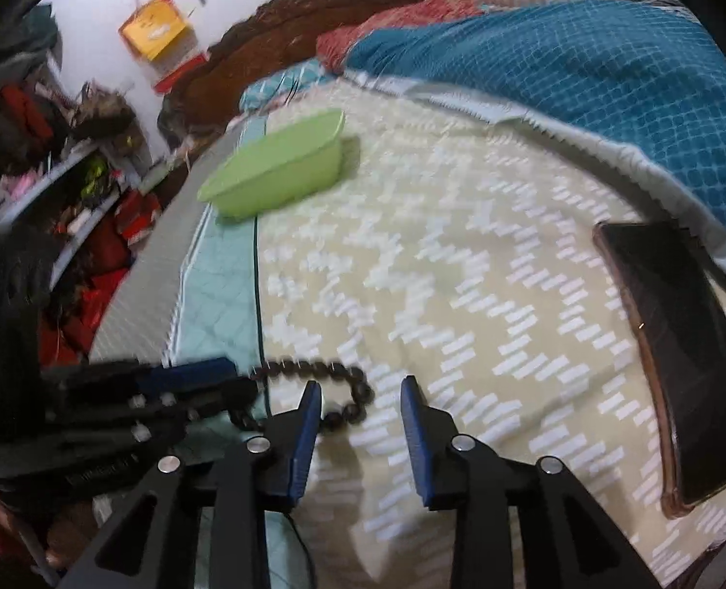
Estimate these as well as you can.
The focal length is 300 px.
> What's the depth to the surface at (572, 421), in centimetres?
8.5 centimetres
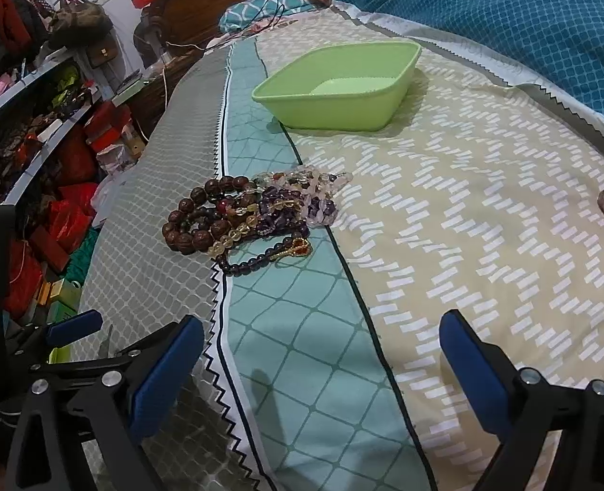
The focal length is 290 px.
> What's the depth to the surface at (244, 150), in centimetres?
31.3 centimetres
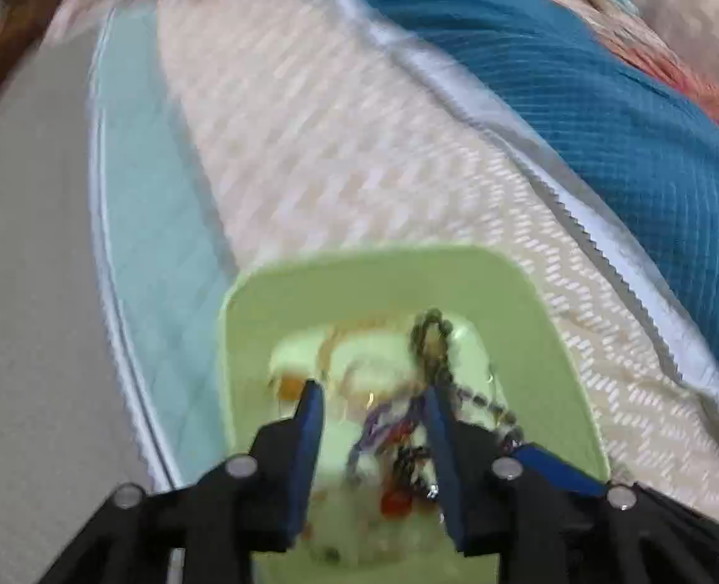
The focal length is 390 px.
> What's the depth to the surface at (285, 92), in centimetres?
36.2 centimetres
